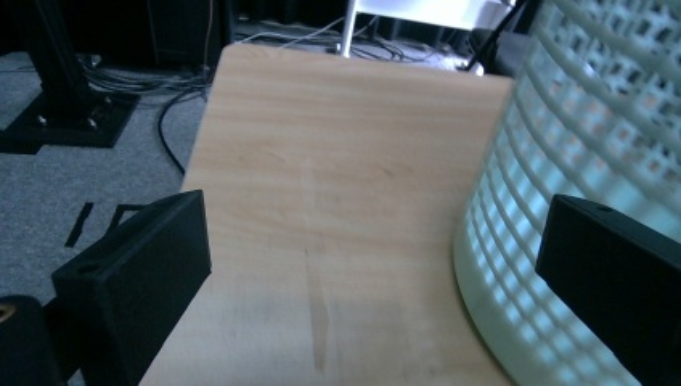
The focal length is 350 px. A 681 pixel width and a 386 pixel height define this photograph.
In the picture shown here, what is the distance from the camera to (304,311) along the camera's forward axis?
6.92 inches

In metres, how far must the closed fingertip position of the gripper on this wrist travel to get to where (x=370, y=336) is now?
0.09

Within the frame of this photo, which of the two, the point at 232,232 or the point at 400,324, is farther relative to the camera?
the point at 232,232

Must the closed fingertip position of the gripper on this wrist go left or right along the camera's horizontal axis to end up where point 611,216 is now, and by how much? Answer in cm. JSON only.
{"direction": "right", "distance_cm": 5.0}

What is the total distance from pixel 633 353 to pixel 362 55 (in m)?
1.94

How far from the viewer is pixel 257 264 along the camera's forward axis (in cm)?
19.0

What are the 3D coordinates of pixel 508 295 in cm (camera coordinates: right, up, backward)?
(7.9, -4.8, -16.0)

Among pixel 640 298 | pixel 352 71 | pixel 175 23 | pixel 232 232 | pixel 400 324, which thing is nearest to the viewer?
pixel 640 298

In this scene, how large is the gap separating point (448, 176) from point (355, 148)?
0.252 feet

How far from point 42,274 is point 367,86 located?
2.775 ft

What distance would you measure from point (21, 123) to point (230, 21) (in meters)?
0.75

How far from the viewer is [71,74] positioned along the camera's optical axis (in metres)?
1.03

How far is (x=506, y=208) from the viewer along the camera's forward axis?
0.525 feet

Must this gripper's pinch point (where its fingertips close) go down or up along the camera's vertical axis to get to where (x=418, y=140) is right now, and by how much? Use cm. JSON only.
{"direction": "up", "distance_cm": 5.2}

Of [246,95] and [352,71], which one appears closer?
[246,95]

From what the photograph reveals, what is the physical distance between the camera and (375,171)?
263 mm

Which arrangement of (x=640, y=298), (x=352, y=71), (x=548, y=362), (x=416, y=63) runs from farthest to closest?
(x=416, y=63)
(x=352, y=71)
(x=548, y=362)
(x=640, y=298)

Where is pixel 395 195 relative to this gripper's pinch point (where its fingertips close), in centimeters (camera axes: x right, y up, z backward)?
(3.0, 0.5, -13.6)

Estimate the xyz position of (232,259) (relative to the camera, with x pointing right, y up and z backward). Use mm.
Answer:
(-58, -37, -189)

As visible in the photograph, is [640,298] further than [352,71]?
No

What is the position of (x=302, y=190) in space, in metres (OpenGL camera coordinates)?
(-0.024, 0.001, -0.236)

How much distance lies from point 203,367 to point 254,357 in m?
0.02

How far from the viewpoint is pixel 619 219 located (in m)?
0.08

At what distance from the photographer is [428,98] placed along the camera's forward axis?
1.189 feet

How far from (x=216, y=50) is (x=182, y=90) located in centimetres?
20.8

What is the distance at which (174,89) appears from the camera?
4.423ft

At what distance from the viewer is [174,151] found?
1110mm
